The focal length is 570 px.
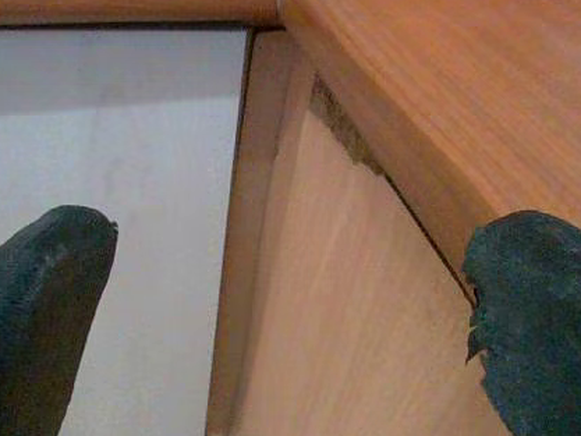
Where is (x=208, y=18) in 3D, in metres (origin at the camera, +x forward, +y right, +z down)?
(0.282, -0.043, -0.104)

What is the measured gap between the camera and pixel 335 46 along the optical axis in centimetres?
23.1

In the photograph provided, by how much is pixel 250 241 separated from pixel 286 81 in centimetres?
14.8

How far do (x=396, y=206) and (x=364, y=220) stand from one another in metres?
0.032

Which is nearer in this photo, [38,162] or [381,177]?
[381,177]

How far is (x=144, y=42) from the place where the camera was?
29.9cm

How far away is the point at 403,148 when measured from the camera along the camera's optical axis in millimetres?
191

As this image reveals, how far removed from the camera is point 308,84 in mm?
317

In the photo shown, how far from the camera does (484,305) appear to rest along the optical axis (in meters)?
0.097

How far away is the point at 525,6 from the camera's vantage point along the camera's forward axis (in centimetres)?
27.2

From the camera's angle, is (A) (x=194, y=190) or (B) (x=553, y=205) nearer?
(B) (x=553, y=205)

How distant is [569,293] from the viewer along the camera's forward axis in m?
0.078

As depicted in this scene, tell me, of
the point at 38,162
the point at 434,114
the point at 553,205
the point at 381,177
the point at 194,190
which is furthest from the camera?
the point at 194,190

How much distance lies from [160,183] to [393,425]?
0.697 feet

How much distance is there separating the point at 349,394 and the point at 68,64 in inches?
9.49

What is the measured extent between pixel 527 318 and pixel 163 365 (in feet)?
1.616

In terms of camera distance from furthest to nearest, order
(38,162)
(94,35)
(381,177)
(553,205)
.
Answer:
(38,162) > (94,35) > (381,177) > (553,205)

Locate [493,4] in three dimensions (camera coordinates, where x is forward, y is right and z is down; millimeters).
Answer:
(268, 97, -102)

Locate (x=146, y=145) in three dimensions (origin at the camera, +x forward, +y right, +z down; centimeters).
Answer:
(35.4, -9.3, -4.7)

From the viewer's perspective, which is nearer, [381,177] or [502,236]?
[502,236]

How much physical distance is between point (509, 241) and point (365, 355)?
206mm

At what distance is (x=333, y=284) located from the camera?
32.0cm

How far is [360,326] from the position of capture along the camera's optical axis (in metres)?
0.291
